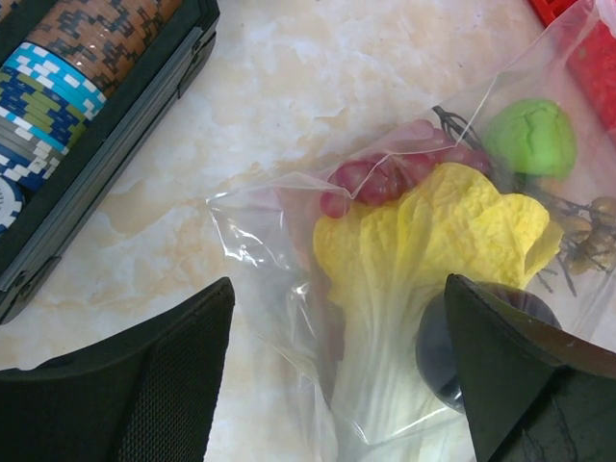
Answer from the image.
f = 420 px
Which way do you shift the gripper sideways to narrow the gap between it and the round green pear-like toy fruit near (528, 139)? -> right
In this photo, with respect to the round green pear-like toy fruit near (528, 139), does the bag near (345, 297) appear left or right? -> left
Judging by the image, which way, down or up, should the round green pear-like toy fruit near (528, 139) go to reach the bag near (345, 297)? -> down
